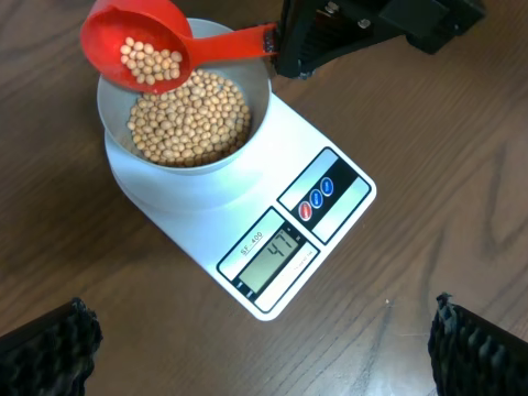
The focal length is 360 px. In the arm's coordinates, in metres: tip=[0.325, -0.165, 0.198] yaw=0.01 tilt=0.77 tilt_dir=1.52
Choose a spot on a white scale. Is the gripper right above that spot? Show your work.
White scale: pixel (256, 216)
Going straight down, the gripper lands at: (247, 315)
Offset right in the picture ≈ 0.006 m
Offset up in the picture ≈ 0.077 m
Picture right, in the arm's axes = (cos(yaw), sin(yaw)) = (cos(0.01), sin(0.01)) = (1.000, 0.010)
Picture up, in the arm's axes = (-sin(yaw), cos(yaw)) = (-0.010, 1.000)
Move = offset right × picture right + offset up × picture up = 0.006 × (1.000, 0.010) + 0.077 × (-0.010, 1.000) = (0.005, 0.077) m
Goal = tip + move = (0.325, -0.165) + (0.005, 0.077) = (0.330, -0.088) m
Distance to move = √(0.005² + 0.077²) = 0.077 m
Lined up (within 0.02 m)? 0.077 ≥ 0.02, so no
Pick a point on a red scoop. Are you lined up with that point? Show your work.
Red scoop: pixel (105, 33)
Going straight down, the gripper lands at: (247, 315)
Offset right in the picture ≈ -0.097 m
Offset up in the picture ≈ 0.171 m
Picture right, in the arm's axes = (cos(yaw), sin(yaw)) = (cos(0.01), sin(0.01)) = (1.000, 0.010)
Picture up, in the arm's axes = (-sin(yaw), cos(yaw)) = (-0.010, 1.000)
Move = offset right × picture right + offset up × picture up = -0.097 × (1.000, 0.010) + 0.171 × (-0.010, 1.000) = (-0.099, 0.170) m
Goal = tip + move = (0.325, -0.165) + (-0.099, 0.170) = (0.226, 0.005) m
Distance to move = √((-0.099)² + 0.170²) = 0.197 m
Lined up (within 0.02 m)? 0.197 ≥ 0.02, so no
